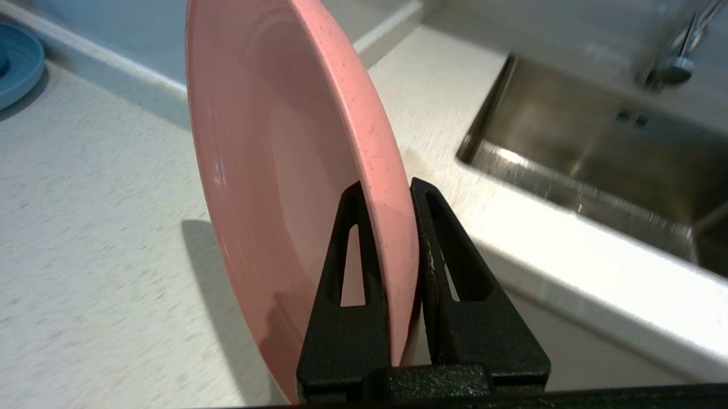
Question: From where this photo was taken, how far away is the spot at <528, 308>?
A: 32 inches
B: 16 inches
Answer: B

